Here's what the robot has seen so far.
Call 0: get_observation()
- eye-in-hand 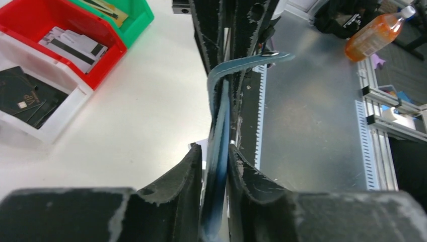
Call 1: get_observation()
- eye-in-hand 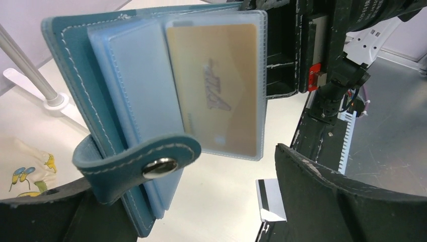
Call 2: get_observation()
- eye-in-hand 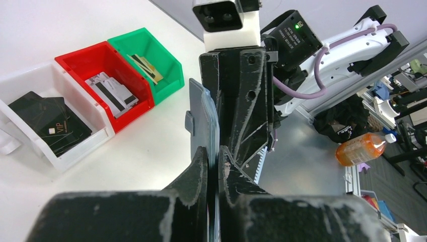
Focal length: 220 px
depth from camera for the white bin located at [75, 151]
The camera is 39.4 cm from the white bin located at [75, 151].
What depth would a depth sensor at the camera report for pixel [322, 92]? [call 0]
It's about 67.8 cm away.
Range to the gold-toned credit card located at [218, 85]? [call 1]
Looks like 12.6 cm.
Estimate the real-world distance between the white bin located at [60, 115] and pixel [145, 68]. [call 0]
My estimate is 20.0 cm.
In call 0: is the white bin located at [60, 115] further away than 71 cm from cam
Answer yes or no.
No
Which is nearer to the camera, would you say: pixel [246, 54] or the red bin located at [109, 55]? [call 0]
Pixel [246, 54] sits closer.
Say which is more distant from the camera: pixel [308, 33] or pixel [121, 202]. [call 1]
Pixel [308, 33] is more distant.
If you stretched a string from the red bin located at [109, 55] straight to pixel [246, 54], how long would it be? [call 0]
Estimated: 38.9 cm.
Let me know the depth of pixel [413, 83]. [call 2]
It's 83.6 cm away.
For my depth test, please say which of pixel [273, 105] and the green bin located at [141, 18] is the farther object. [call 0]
The more distant is pixel [273, 105].
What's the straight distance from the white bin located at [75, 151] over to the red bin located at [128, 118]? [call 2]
That's roughly 12.2 cm.
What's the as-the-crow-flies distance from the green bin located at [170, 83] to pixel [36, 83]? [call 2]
My estimate is 27.7 cm.
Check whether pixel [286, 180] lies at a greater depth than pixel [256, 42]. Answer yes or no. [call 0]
Yes
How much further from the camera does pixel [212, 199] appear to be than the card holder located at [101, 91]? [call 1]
Pixel [212, 199] is farther by 36.4 cm.
